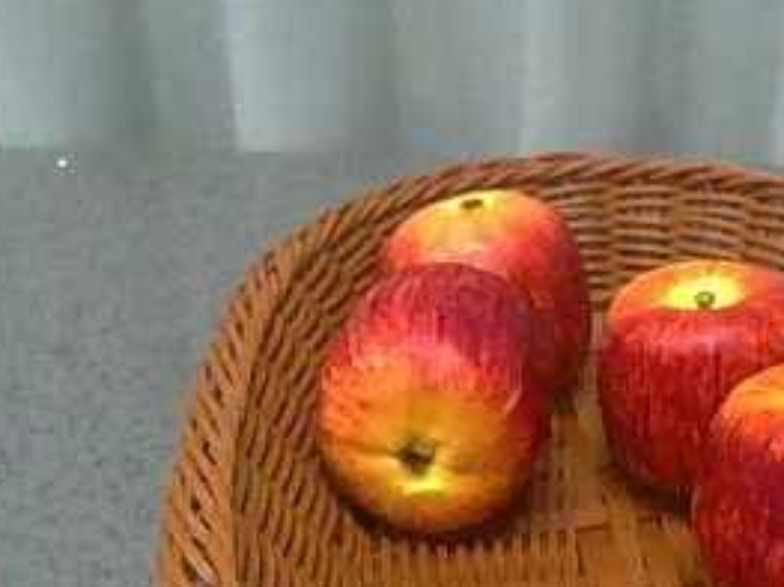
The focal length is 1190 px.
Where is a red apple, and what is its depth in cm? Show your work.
Location: (433, 379)
Edge pixels: (414, 528), (455, 263)
Size in pixels = sqrt((455 - 414)**2 + (528 - 263)**2) = 268 px
Actual size ~ 7.5 cm
Distance = focal length * actual size / size in pixels = 1190 * 7.5 / 268 = 33.3 cm
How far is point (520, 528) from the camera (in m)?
0.35
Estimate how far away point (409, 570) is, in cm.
32.8
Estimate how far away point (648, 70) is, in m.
0.68
